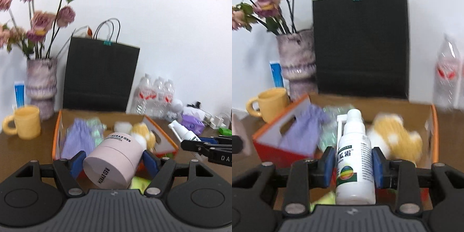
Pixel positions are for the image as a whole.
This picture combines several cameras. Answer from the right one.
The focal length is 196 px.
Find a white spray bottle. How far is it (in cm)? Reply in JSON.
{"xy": [354, 168], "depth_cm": 11.9}
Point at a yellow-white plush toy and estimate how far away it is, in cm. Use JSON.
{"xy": [395, 136], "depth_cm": 32.0}
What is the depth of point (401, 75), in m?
0.459
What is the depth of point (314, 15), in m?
0.475
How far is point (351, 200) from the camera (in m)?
0.101
